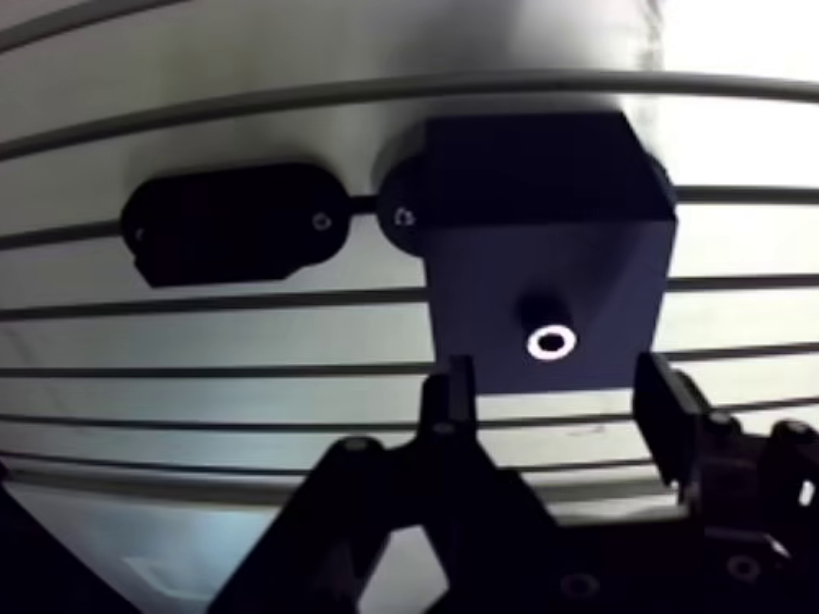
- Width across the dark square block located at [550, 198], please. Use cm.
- 7.5 cm wide.
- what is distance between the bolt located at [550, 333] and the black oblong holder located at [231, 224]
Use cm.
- Around 13.3 cm.
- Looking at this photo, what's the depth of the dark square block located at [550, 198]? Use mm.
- About 181 mm from the camera.
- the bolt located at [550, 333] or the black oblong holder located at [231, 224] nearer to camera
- It's the bolt.
